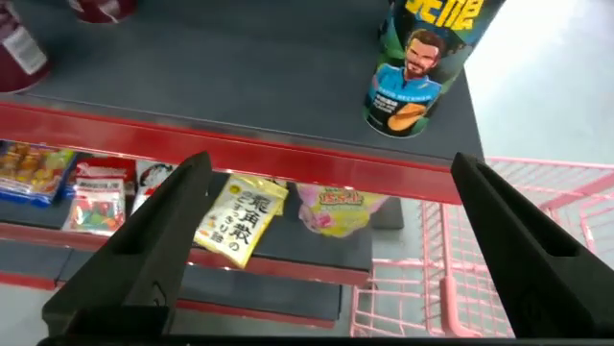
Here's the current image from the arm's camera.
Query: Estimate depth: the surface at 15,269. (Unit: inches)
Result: 39.3 in.
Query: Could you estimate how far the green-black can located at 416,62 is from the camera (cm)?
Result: 23.0 cm.
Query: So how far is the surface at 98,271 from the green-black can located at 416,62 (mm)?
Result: 230 mm.
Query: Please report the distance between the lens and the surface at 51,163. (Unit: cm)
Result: 68.0 cm.
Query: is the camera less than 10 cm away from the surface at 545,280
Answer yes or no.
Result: Yes.
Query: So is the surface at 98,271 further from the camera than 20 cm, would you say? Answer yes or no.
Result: No.
